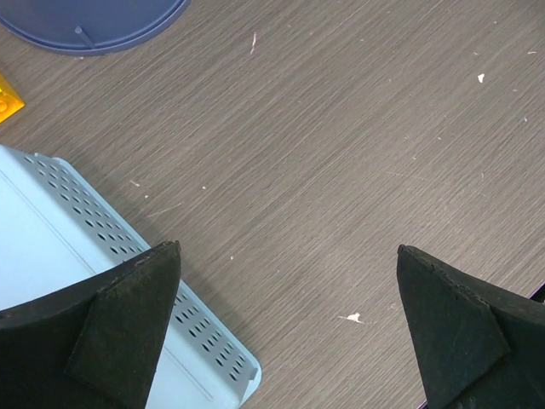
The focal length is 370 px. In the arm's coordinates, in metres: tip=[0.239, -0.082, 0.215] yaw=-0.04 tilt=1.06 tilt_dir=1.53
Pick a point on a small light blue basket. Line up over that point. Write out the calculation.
Small light blue basket: pixel (19, 230)
Where the gripper would land: (287, 266)
Gap right in the picture ≈ -0.192 m
Gap up in the picture ≈ 0.020 m
Picture right, in the arm's axes = (cos(yaw), sin(yaw)) = (cos(-0.04), sin(-0.04)) = (0.999, -0.040)
Picture up, in the arm's axes = (-sin(yaw), cos(yaw)) = (0.040, 0.999)
Move = gap right × picture right + gap up × picture up = -0.192 × (0.999, -0.040) + 0.020 × (0.040, 0.999) = (-0.191, 0.028) m
New position = tip + move = (0.239, -0.082) + (-0.191, 0.028) = (0.048, -0.054) m
Distance to move = √((-0.191)² + 0.028²) = 0.193 m
Lined up before the move (within 0.02 m)? 0.193 ≥ 0.02, so no
